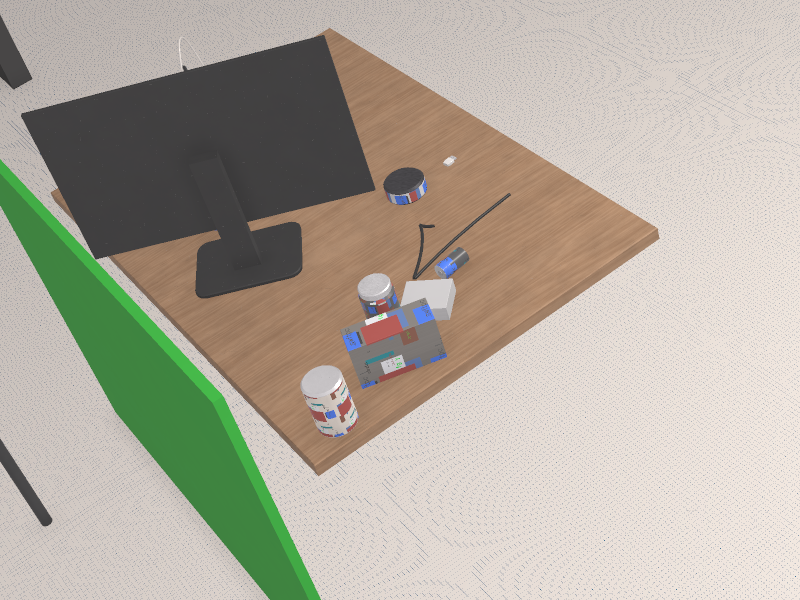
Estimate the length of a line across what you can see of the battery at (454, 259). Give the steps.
Physical size ≈ 6.8 cm
Edge pixels: (437, 274), (465, 251)
Size in pixels = √((465 - 437)² + (274 - 251)²) = 36 px
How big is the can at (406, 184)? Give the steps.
Physical size ≈ 8.2 cm
Edge pixels: (385, 192), (424, 179)
Size in pixels = √((424 - 385)² + (192 - 179)²) = 41 px
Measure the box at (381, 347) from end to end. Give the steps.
Physical size ≈ 15.8 cm
Edge pixels: (351, 359), (436, 327)
Size in pixels = √((436 - 351)² + (359 - 327)²) = 91 px
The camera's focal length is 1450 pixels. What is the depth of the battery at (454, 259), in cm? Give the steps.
Distance from the camera = focal length · physical size / size in pixels = 1450 · 6.8 / 36 = 273.9 cm
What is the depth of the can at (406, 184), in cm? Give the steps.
Distance from the camera = focal length · physical size / size in pixels = 1450 · 8.2 / 41 = 290.0 cm
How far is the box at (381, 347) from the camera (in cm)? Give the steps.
Distance from the camera = focal length · physical size / size in pixels = 1450 · 15.8 / 91 = 251.8 cm
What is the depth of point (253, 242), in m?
2.849
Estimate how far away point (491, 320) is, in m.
2.606
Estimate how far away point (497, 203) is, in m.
2.836
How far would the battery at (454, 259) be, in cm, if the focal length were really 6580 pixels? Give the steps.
Distance from the camera = focal length · physical size / size in pixels = 6580 · 6.8 / 36 = 1242.9 cm
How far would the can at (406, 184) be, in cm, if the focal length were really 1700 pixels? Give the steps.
Distance from the camera = focal length · physical size / size in pixels = 1700 · 8.2 / 41 = 340.0 cm
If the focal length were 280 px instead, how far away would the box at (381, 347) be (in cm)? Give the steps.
Distance from the camera = focal length · physical size / size in pixels = 280 · 15.8 / 91 = 48.6 cm
